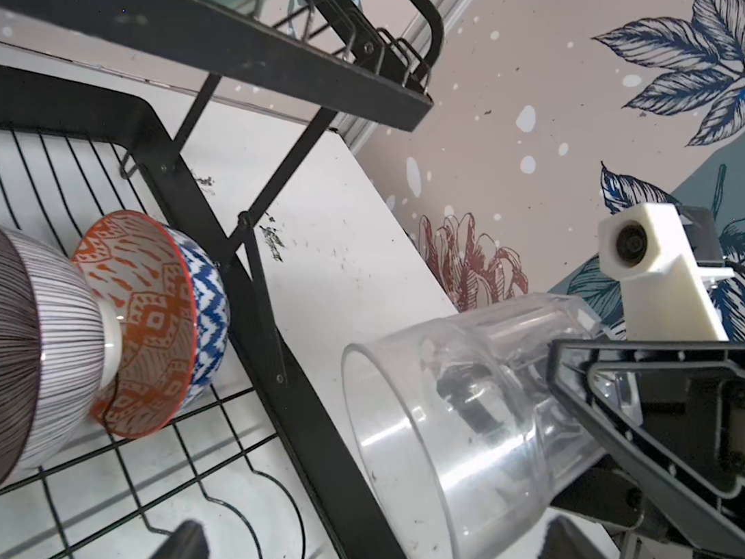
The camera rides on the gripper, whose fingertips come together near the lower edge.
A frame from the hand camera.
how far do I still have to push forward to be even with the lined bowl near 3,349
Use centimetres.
about 13.5 centimetres
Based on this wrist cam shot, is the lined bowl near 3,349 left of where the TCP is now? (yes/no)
yes
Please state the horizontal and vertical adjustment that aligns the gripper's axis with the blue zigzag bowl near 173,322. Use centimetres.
10.4 centimetres to the left and 4.5 centimetres down
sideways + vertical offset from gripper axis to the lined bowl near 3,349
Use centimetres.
18.6 centimetres to the left and 5.0 centimetres down
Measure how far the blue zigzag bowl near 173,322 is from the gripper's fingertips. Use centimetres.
about 18.8 centimetres
